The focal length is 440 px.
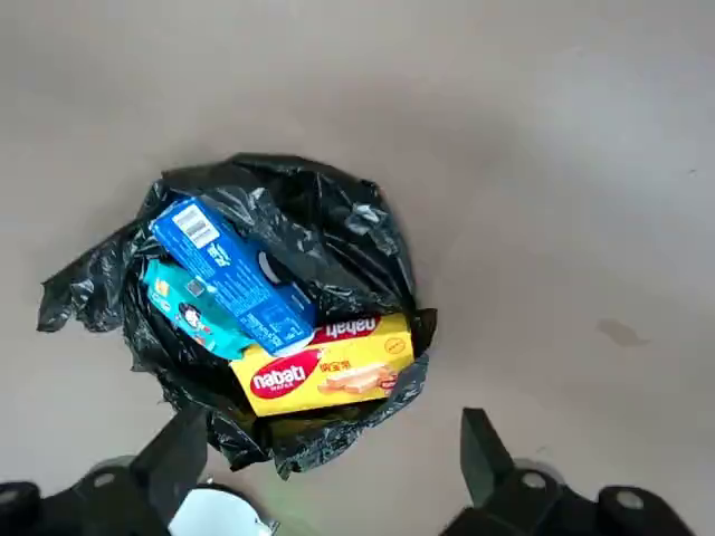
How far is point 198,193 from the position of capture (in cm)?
35.3

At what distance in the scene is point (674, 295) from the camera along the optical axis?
1.576ft

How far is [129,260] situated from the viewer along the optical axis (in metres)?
0.430

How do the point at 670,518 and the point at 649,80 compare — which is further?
the point at 649,80

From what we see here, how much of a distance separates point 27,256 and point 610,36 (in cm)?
60.2

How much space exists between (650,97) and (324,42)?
29.2cm

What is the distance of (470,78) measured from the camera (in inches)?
14.77

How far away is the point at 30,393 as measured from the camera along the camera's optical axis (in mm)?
549

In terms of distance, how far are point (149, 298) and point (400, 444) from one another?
0.375m

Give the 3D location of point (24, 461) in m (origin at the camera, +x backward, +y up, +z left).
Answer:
(-0.606, -0.264, 0.472)

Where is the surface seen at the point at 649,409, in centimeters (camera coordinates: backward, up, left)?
(-56.3, -17.7, -38.0)

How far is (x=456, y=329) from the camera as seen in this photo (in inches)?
19.83

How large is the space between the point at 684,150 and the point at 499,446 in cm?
42.9

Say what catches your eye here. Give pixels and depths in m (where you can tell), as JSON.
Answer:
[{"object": "yellow snack packet", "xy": [348, 374], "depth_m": 0.489}, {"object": "packets", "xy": [325, 366], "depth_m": 0.485}, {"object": "black bag", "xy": [336, 251]}]

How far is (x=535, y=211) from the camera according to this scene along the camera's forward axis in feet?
1.424

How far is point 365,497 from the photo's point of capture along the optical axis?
0.649 metres

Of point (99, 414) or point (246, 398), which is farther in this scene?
point (99, 414)

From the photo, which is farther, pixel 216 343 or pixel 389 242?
pixel 216 343
